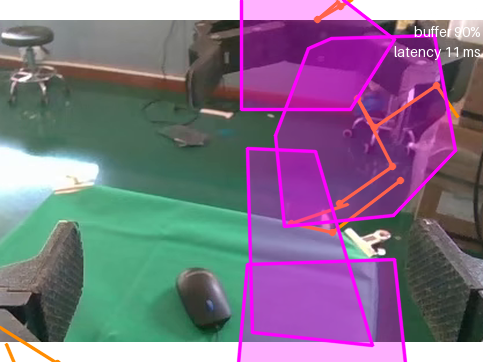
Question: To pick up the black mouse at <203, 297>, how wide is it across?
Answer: 0.058 metres

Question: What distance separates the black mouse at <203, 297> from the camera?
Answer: 0.681 metres

